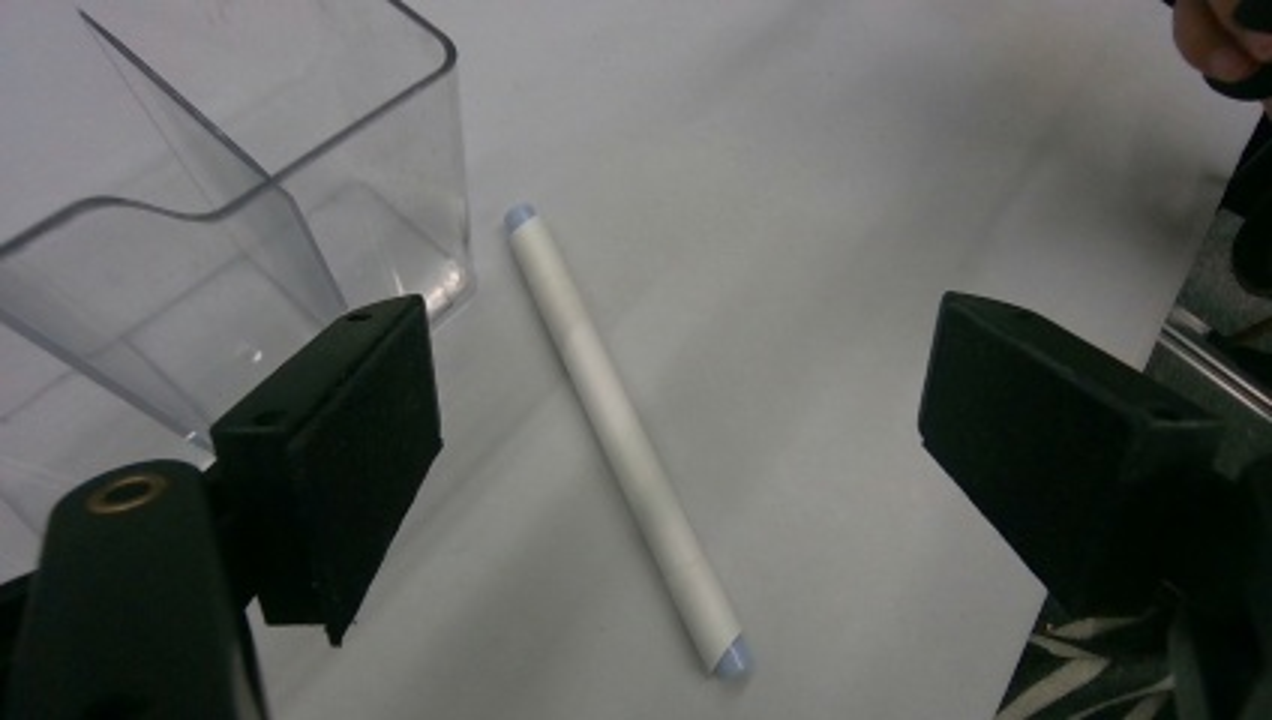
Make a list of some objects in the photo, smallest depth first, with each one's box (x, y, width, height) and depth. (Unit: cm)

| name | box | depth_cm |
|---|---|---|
| white marker pen | [504, 204, 249, 474] | 16.1 |
| clear plastic container | [0, 0, 474, 492] | 20.0 |

